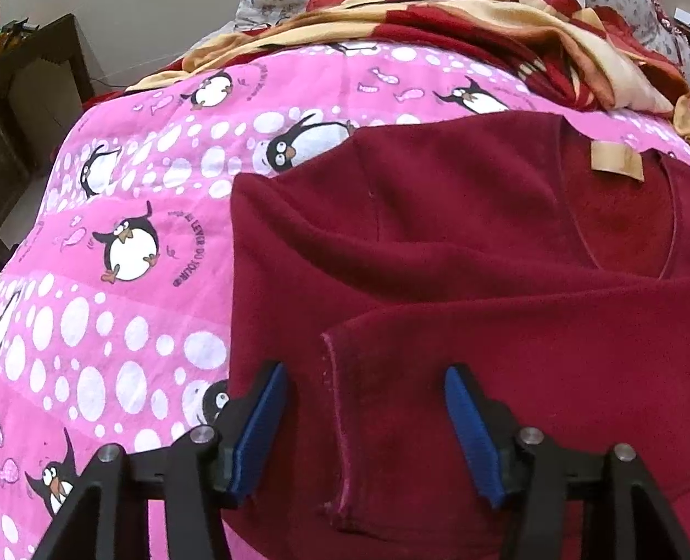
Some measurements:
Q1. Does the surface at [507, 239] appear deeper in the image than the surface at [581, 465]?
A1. yes

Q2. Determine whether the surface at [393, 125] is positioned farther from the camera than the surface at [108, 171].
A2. no

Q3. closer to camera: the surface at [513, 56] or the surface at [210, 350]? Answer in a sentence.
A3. The closer one is the surface at [210, 350].

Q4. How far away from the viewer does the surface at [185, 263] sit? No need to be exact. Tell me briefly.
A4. About 153 millimetres from the camera.

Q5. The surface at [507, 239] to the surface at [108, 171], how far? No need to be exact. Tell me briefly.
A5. Somewhere around 281 millimetres.

